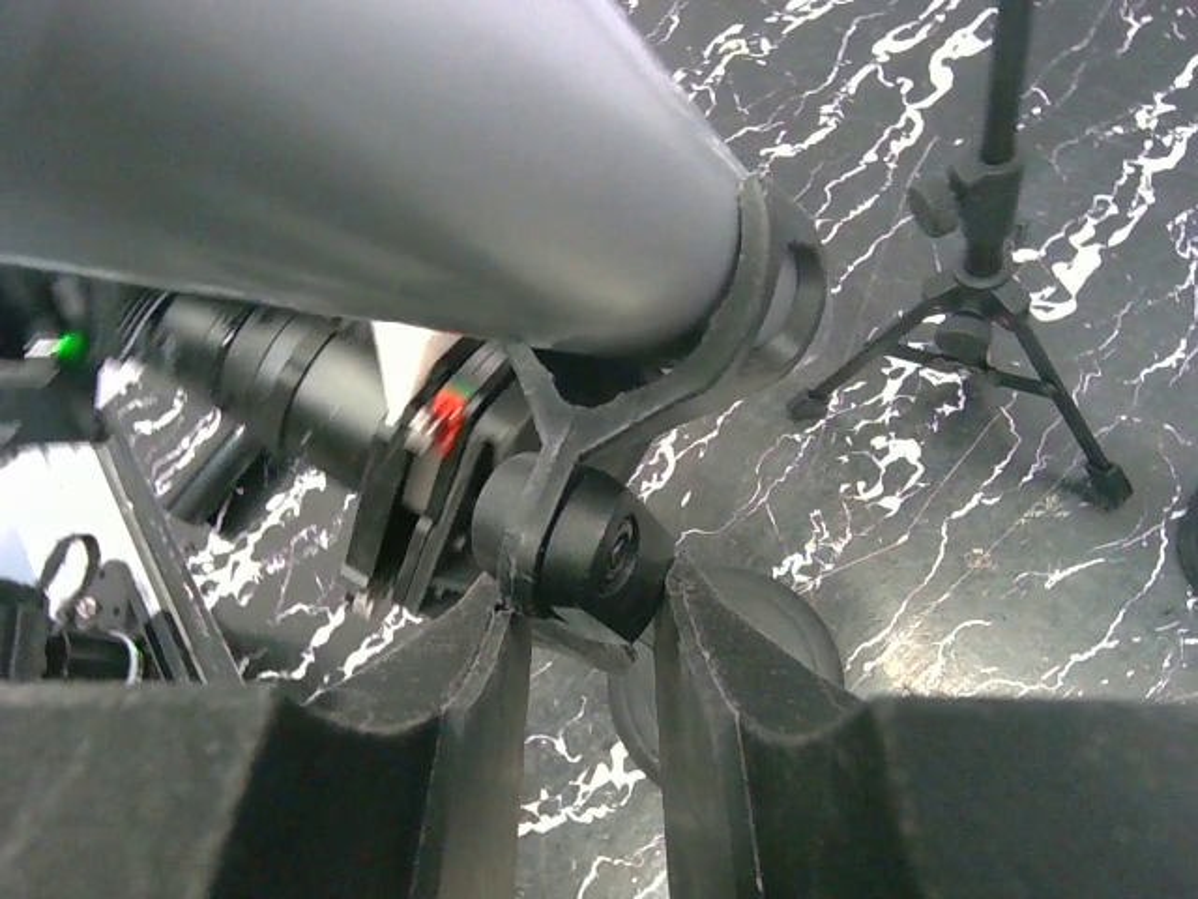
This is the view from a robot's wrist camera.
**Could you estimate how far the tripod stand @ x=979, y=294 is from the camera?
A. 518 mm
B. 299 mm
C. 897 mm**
B

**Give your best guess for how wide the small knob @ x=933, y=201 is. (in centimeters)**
1.6 cm.

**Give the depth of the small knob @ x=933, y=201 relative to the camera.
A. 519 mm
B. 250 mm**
B

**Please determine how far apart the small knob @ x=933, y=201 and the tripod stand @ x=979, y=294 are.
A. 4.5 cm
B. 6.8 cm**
B

